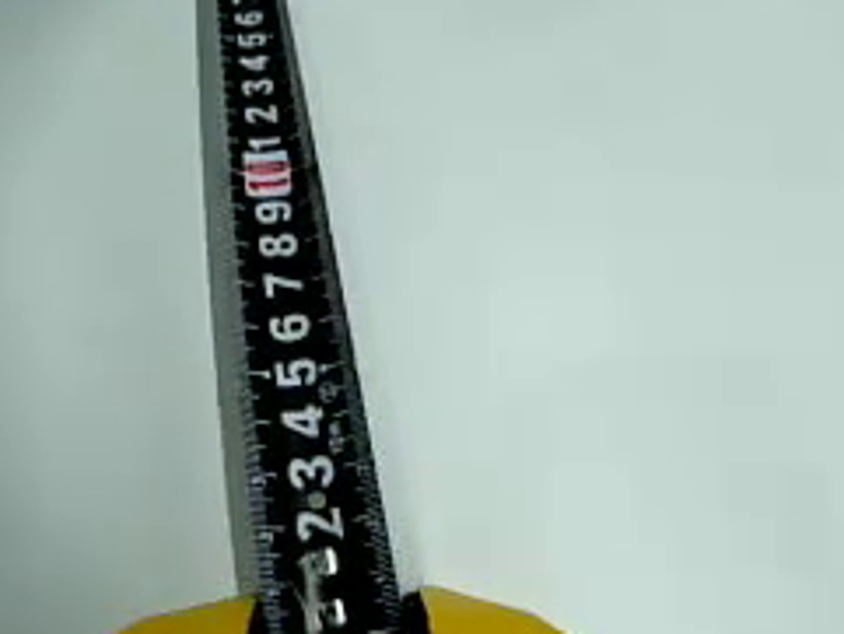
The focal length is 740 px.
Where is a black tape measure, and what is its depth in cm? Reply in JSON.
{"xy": [323, 576], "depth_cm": 11.8}
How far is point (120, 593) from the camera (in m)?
0.13
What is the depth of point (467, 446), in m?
0.14
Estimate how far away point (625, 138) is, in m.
0.19
